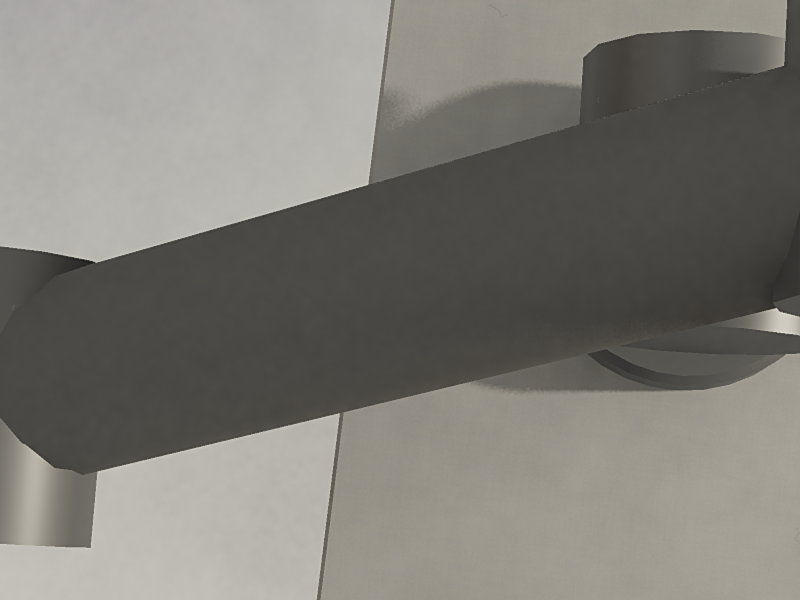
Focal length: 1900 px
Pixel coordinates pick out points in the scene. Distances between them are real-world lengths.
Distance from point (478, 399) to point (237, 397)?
198 millimetres.
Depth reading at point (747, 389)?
855 millimetres.
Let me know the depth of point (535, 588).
850 millimetres.
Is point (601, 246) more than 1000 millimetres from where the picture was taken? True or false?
False.
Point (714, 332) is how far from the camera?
721 millimetres.
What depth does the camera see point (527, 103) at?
878 millimetres.
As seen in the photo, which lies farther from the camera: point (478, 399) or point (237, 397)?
Point (478, 399).
